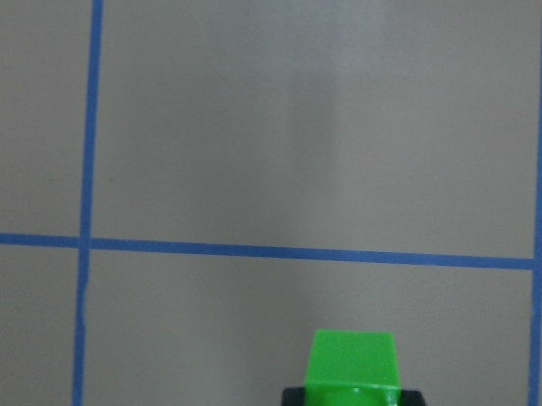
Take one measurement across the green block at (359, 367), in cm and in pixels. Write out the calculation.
Actual size ≈ 3.0 cm
Opposite edges: (308, 367), (396, 367)
Size in the image = 396 − 308 = 88 px
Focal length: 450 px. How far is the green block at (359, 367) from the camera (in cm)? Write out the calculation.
Distance from the camera = focal length × actual size ÷ size in the image = 450 × 3.0 ÷ 88 = 15.3 cm
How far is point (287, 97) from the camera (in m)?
0.403
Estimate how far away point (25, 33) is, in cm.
40.4
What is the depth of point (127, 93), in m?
0.403
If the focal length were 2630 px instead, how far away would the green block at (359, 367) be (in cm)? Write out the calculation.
Distance from the camera = focal length × actual size ÷ size in the image = 2630 × 3.0 ÷ 88 = 89.7 cm
